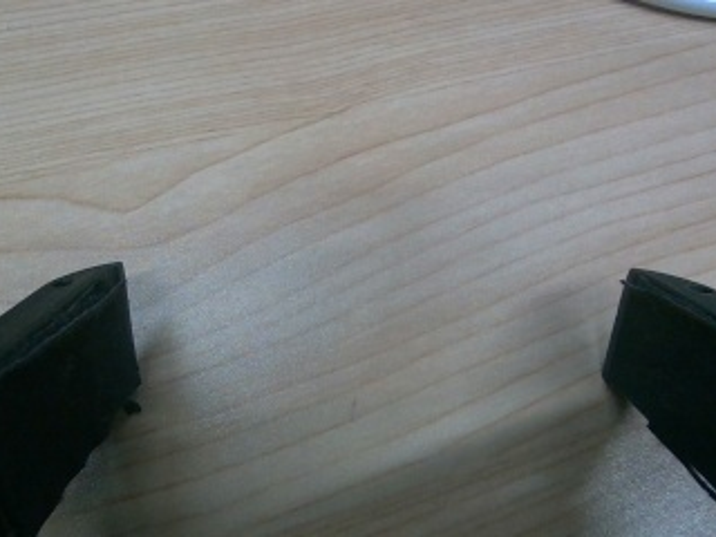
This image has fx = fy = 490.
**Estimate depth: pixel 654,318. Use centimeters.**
about 8 centimeters

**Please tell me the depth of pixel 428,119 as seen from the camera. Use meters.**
about 0.13 meters

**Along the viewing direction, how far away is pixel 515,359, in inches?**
about 4 inches

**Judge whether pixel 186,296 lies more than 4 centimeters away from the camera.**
yep

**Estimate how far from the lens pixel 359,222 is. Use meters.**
about 0.11 meters

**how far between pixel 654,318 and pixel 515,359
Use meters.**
about 0.03 meters

